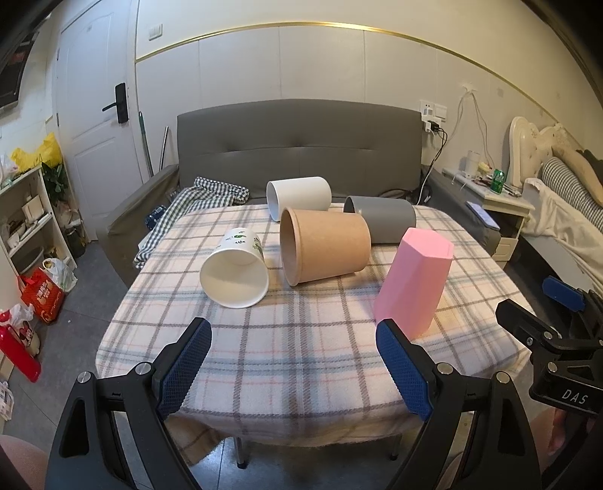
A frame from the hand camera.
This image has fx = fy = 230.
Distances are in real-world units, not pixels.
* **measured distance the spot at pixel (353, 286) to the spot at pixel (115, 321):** 296 mm.
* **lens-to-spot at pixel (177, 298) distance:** 251 mm.
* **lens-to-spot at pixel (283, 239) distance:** 293 mm.
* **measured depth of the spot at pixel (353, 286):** 267 mm.
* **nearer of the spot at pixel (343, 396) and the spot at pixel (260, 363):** The spot at pixel (343, 396).
